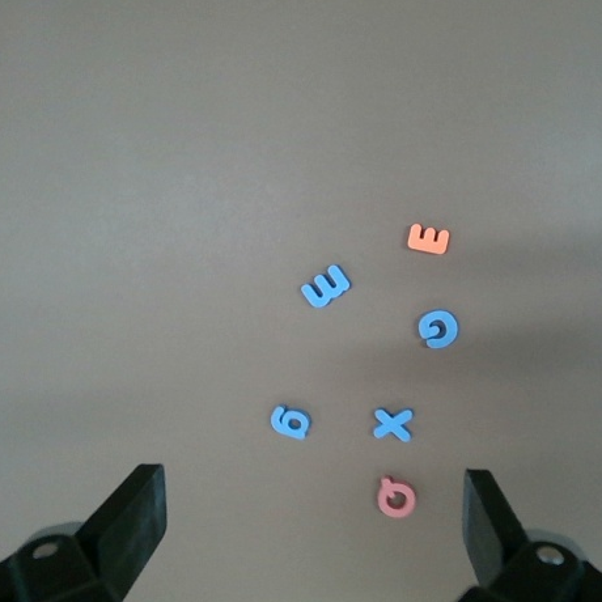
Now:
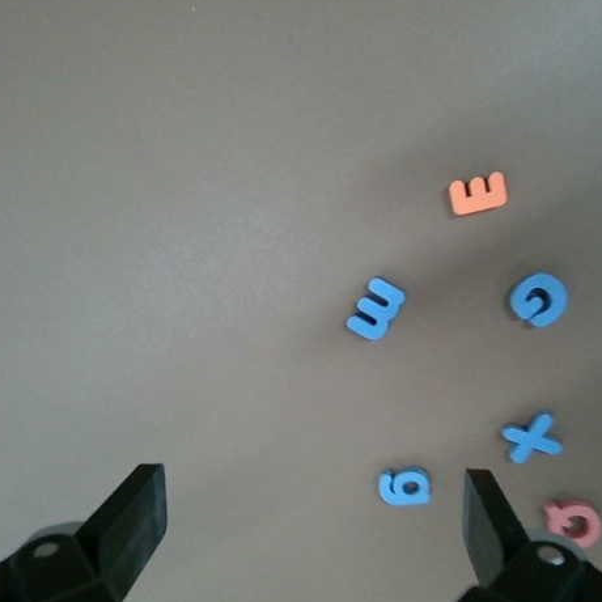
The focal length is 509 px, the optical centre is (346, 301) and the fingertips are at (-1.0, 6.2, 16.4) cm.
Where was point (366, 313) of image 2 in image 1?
[318, 286]
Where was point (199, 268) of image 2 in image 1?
[215, 203]
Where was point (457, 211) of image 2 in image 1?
[409, 244]
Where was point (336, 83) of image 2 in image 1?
[368, 122]
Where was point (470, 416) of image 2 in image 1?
[358, 391]
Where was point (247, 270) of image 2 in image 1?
[249, 220]
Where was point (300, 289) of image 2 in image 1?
[279, 250]
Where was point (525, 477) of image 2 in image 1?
[378, 450]
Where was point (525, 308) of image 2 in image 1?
[426, 330]
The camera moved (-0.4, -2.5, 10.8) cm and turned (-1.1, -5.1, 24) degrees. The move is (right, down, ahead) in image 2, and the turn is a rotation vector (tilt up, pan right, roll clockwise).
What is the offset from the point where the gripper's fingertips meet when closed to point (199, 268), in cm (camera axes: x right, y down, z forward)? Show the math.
Same point in image 1: (215, 203)
Lens distortion: small
Corrected for the turn = (215, 203) rotated by (1.1, 5.1, -24) degrees = (231, 247)
Shift in x = 231 - 199 = 32 px
Pixels from centre = 231 - 346 = -115 px
Depth = (focal length × move right - pixels from centre × move ahead) / shift = (509 × (-0.4) - (-115) × 10.8) / 32 = (-203.6 - (-1242)) / 32 = 1038.4 / 32 = 32.5 cm
Right of the camera = (x - centre x) × depth / focal length = (199 - 346) × 32.5 / 509 = -9.4 cm
Down from the camera = (y - centre y) × depth / focal length = (268 - 301) × 32.5 / 509 = -2.1 cm
Offset = (right, down, depth) - fingertips = (-9.4, -2.1, 32.5) - (-1.0, 6.2, 16.4) = (-8.4, -8.3, 16.1) cm
If I closed now, would that point be between the fingertips? no
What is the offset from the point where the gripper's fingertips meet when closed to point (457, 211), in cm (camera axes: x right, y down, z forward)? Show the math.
Same point in image 1: (409, 244)
Lens distortion: small
Corrected for the turn = (409, 244) rotated by (1.1, 5.1, -24) degrees = (423, 203)
Shift in x = 423 - 457 = -34 px
Pixels from centre = 423 - 346 = 77 px
Depth = (focal length × move right - pixels from centre × move ahead) / shift = (509 × (-0.4) - 77 × 10.8) / (-34) = (-203.6 - 831.6) / (-34) = -1035.2 / (-34) = 30.4 cm
Right of the camera = (x - centre x) × depth / focal length = (457 - 346) × 30.4 / 509 = 6.6 cm
Down from the camera = (y - centre y) × depth / focal length = (211 - 301) × 30.4 / 509 = -5.4 cm
Offset = (right, down, depth) - fingertips = (6.6, -5.4, 30.4) - (-1.0, 6.2, 16.4) = (7.6, -11.6, 14.0) cm
If I closed now, would that point be between the fingertips? no
